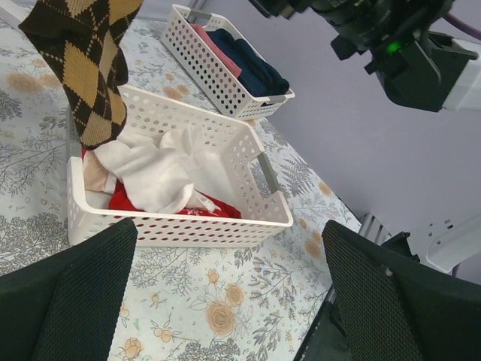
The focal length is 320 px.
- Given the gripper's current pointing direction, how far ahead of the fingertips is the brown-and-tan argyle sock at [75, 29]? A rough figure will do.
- ~173 millimeters
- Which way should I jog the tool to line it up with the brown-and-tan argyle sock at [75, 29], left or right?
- left
